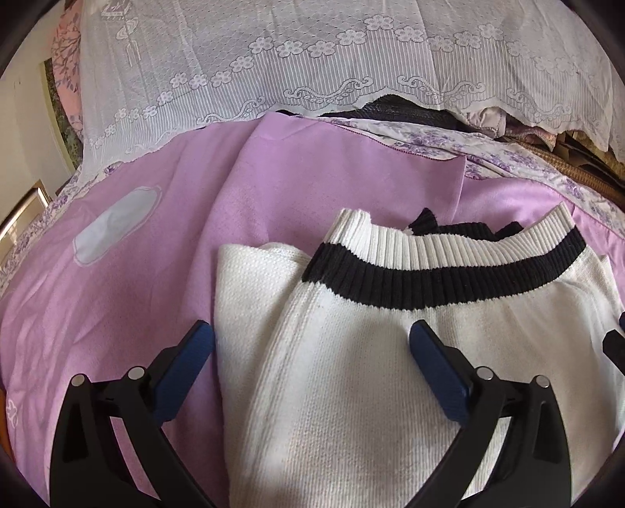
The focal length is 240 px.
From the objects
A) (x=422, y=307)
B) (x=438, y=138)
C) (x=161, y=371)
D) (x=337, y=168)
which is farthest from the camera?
(x=438, y=138)

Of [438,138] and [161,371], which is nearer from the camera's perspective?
[161,371]

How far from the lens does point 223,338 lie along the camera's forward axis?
0.358 feet

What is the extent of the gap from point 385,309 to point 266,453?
96 millimetres

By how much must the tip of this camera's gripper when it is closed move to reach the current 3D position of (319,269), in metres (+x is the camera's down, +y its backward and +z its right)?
(-0.028, 0.002, 0.005)

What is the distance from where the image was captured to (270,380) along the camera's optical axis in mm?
95

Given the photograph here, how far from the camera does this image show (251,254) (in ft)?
0.441

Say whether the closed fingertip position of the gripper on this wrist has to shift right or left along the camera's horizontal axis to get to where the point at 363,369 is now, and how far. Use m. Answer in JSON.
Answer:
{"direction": "right", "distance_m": 0.026}

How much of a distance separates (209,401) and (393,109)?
0.518m

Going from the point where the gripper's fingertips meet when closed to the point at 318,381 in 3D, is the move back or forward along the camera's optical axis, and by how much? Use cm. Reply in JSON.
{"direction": "back", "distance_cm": 3.1}

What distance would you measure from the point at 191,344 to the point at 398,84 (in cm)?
49.7

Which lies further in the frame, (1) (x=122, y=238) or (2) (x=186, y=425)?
(1) (x=122, y=238)

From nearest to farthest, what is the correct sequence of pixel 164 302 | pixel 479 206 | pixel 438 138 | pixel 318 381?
pixel 318 381 < pixel 164 302 < pixel 479 206 < pixel 438 138

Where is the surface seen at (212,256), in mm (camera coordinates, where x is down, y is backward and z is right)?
(0, -145, -63)

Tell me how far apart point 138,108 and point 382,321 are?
70.6 cm

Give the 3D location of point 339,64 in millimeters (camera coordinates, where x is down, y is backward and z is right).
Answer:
(-361, -346, 54)

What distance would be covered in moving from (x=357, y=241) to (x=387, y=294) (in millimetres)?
36

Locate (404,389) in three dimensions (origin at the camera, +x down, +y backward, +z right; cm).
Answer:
(6.2, -9.3, 4.3)

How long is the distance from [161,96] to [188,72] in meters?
0.098

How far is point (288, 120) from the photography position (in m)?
0.348

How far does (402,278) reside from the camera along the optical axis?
0.138m

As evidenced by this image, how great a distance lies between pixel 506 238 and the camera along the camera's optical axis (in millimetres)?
157

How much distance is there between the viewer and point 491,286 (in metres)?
0.124

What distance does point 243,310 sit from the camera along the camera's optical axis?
11.8cm

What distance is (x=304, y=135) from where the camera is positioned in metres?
0.307

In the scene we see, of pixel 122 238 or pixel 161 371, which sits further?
pixel 122 238

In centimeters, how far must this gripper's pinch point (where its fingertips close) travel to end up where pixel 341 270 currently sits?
3.2
